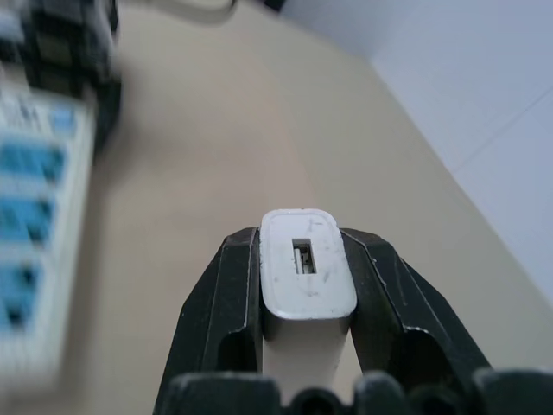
[request] Is it the point at (21, 169) or the charger @ (306, 275) that's farther from the camera?
A: the charger @ (306, 275)
B: the point at (21, 169)
[reply] B
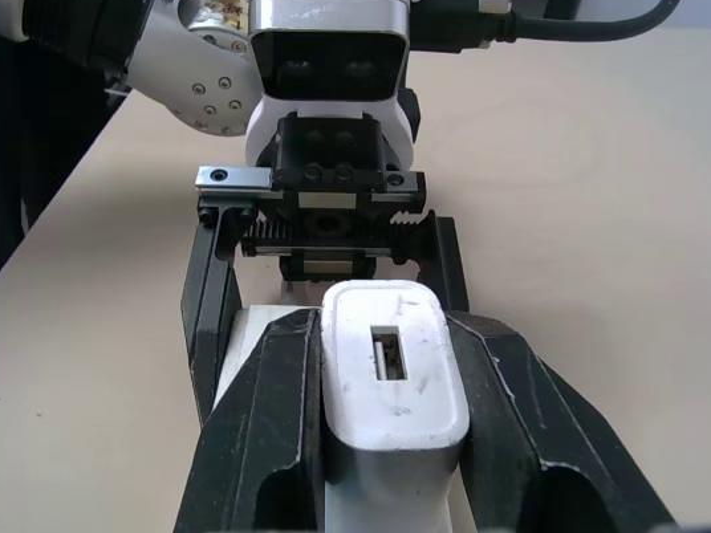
[request] Is it the point at (8, 314) or the point at (273, 442) that's farther from the camera?
A: the point at (8, 314)
B: the point at (273, 442)
[reply] A
